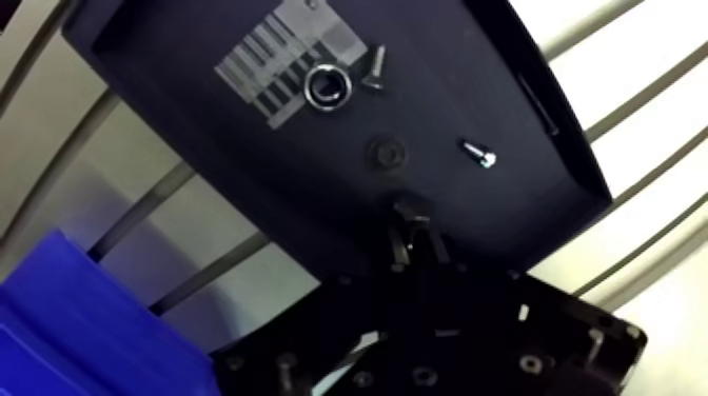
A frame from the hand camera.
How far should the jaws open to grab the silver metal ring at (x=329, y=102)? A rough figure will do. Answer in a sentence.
Side to side, the width of the silver metal ring at (x=329, y=102) is about 0.02 meters.
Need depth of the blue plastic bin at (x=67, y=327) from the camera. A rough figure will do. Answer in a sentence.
The distance between the lens and the blue plastic bin at (x=67, y=327) is 0.16 meters.
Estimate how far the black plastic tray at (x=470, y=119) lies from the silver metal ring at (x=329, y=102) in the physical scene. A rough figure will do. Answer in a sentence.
The Euclidean distance from the silver metal ring at (x=329, y=102) to the black plastic tray at (x=470, y=119) measures 0.06 meters.
